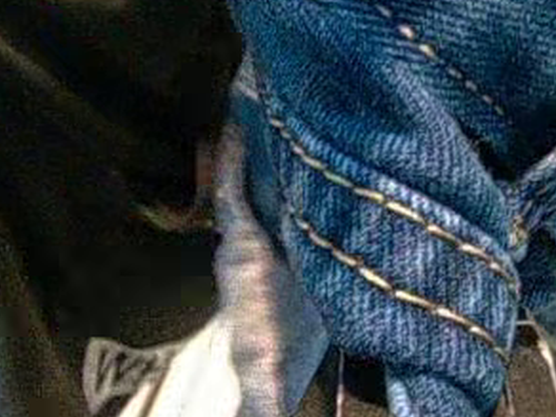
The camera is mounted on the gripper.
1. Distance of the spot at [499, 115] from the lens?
0.084 metres
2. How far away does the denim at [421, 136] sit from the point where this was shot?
0.078 metres
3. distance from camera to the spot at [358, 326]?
0.078 metres
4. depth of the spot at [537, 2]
0.080 metres
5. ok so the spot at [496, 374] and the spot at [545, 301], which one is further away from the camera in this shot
the spot at [545, 301]
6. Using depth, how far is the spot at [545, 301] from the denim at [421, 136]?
0.034 metres
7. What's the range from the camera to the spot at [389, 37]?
0.080 metres
